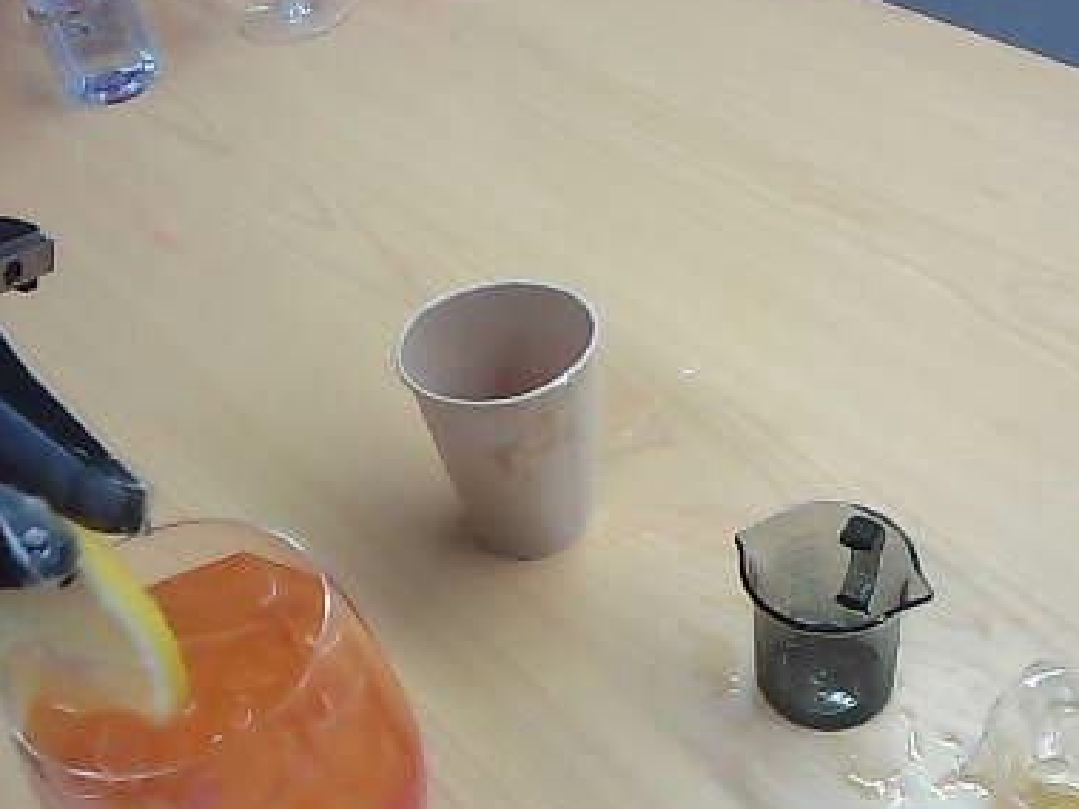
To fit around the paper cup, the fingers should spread 6.4 cm.
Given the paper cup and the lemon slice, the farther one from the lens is the paper cup.
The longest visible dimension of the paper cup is 10.6 cm.
